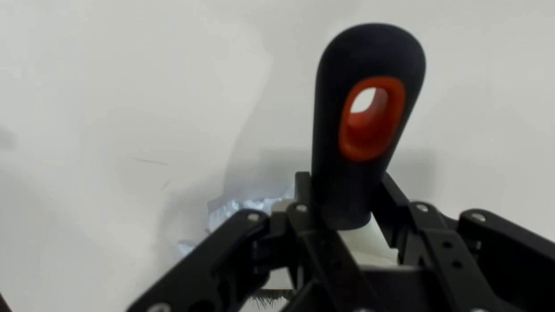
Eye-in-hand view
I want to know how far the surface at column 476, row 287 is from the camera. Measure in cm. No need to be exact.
about 8 cm

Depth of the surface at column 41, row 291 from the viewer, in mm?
about 330 mm

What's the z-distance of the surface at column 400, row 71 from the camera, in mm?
about 103 mm

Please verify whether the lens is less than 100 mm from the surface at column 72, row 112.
no

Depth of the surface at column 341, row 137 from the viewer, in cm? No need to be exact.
about 12 cm

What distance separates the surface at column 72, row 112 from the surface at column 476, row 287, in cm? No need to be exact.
about 30 cm

